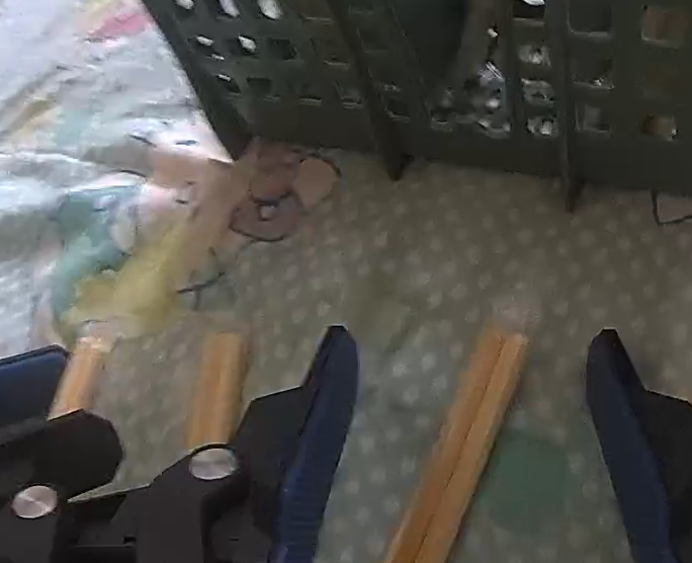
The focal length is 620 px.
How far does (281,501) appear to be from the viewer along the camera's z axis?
3.23 inches

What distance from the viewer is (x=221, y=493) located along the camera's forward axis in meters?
0.082

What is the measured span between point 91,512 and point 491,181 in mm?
123

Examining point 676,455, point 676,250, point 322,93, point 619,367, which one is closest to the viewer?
point 676,455

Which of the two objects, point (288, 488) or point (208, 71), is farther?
point (208, 71)

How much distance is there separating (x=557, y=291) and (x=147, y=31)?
221 millimetres

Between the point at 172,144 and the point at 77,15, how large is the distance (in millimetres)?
163

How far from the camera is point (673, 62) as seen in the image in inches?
3.95

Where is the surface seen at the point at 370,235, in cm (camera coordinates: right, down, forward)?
(0.6, -1.2, 16.1)

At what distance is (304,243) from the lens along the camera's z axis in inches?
6.56

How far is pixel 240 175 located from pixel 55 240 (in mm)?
76

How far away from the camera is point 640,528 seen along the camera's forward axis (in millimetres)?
74

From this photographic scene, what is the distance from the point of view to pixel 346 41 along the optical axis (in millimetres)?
133

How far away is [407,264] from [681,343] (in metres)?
0.068

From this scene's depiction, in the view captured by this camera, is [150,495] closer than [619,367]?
Yes

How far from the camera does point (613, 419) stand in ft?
0.308

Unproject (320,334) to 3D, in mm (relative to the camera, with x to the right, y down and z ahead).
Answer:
(-6, 13, 150)

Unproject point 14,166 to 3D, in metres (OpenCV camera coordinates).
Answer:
(-0.148, -0.043, 0.242)

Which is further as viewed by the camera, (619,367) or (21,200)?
(21,200)

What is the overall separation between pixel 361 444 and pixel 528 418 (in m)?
0.036

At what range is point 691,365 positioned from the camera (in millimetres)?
115

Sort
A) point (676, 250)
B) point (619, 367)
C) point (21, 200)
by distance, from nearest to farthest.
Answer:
point (619, 367) → point (676, 250) → point (21, 200)

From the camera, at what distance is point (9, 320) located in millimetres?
194
